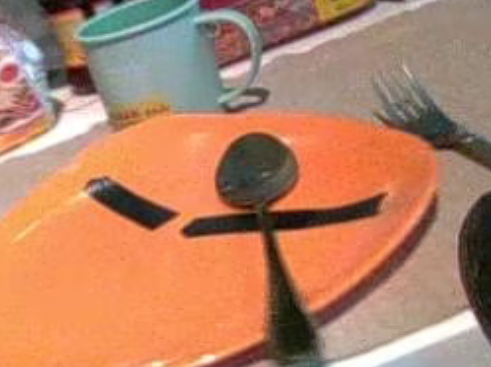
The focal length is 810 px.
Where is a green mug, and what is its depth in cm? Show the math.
Location: (156, 56)
Edges: (91, 75), (259, 33)
Size in pixels = √((259 - 91)² + (75 - 33)²) = 173 px
Physical size ≈ 11.2 cm
Depth = focal length × physical size / size in pixels = 810 × 11.2 / 173 = 52.4 cm
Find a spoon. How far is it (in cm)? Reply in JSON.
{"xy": [269, 233], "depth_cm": 35.4}
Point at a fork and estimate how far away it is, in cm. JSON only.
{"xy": [438, 125], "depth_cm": 40.4}
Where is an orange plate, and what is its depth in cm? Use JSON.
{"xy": [192, 255], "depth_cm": 37.4}
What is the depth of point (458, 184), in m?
0.35
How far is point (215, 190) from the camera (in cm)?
42.1
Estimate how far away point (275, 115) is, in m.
0.46
